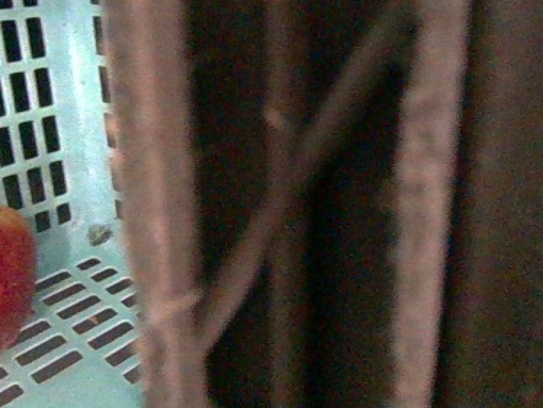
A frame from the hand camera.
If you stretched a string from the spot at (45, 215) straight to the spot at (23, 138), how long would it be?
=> They're about 4.5 centimeters apart.
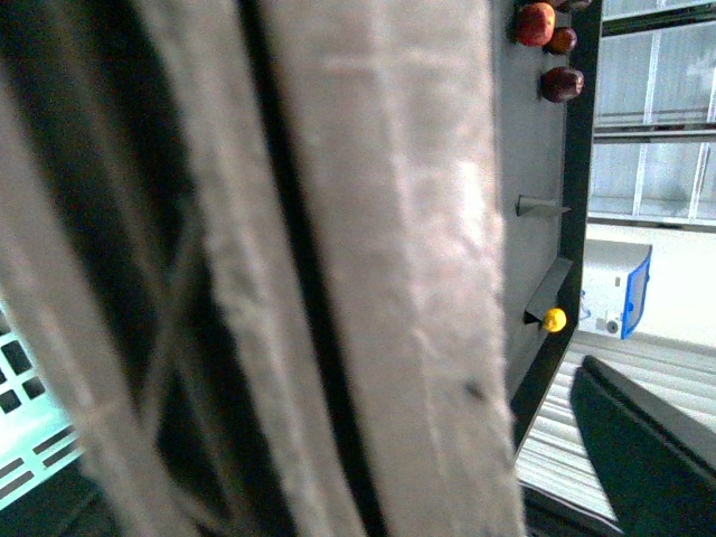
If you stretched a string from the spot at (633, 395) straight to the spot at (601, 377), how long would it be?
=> They're about 0.7 centimeters apart.
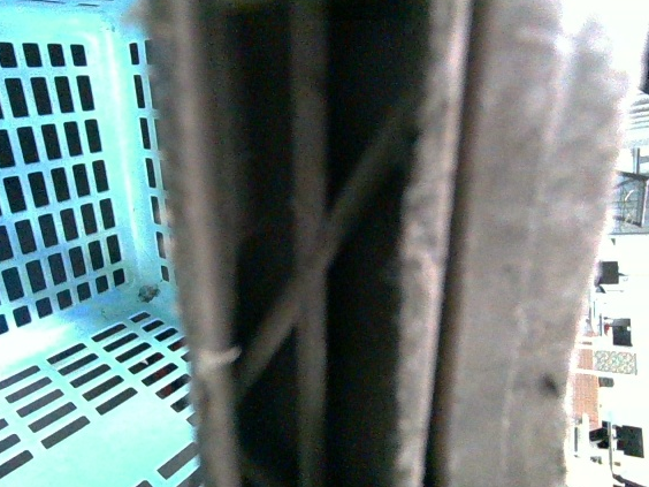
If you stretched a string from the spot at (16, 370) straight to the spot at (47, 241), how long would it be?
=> They're about 8.2 centimeters apart.
